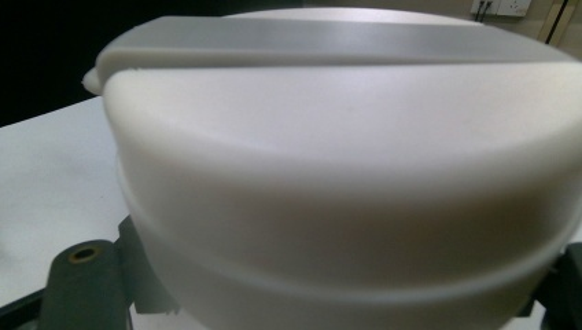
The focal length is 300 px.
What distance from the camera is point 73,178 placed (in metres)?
0.253

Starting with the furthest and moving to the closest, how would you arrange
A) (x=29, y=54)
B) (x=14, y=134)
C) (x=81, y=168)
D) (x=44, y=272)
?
(x=29, y=54) → (x=14, y=134) → (x=81, y=168) → (x=44, y=272)

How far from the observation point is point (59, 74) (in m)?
0.497

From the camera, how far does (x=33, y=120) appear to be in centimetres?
34.7

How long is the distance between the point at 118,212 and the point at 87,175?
0.219ft

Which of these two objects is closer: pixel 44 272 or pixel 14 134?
pixel 44 272

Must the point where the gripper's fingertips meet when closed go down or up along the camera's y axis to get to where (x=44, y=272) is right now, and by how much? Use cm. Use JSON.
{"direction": "down", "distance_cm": 5.6}

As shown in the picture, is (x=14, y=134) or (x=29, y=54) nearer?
(x=14, y=134)

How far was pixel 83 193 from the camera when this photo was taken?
0.236 meters

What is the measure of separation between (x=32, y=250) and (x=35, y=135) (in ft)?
0.610

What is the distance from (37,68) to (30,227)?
15.83 inches

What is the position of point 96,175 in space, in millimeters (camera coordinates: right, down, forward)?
(-166, 8, 254)

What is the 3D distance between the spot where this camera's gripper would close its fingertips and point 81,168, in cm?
24.7

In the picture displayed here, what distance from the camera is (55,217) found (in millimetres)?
215

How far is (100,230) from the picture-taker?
20.3 cm

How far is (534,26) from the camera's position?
1.032 m

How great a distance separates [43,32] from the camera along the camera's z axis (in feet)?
1.509

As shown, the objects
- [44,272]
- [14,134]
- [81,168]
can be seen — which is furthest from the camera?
[14,134]

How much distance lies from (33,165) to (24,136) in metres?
0.072

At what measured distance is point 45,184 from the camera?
0.246m

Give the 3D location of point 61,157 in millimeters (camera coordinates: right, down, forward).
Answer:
(-216, -8, 279)

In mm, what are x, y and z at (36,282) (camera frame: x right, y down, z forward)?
(-148, 68, 173)

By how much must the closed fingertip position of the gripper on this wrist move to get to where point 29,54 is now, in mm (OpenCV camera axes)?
(-416, -182, 350)

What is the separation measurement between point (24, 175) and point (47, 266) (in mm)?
125

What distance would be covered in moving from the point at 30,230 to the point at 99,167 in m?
0.074

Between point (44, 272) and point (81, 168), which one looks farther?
point (81, 168)
